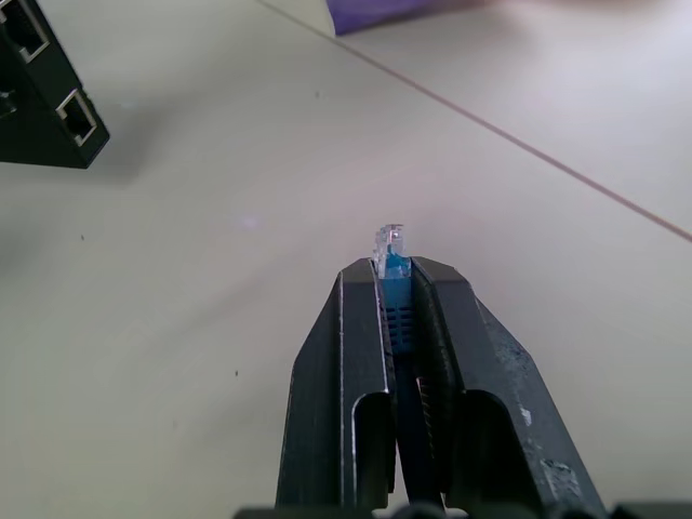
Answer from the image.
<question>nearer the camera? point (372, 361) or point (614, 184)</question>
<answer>point (372, 361)</answer>
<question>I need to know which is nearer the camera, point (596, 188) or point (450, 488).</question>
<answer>point (450, 488)</answer>
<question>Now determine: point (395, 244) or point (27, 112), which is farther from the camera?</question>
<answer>point (27, 112)</answer>
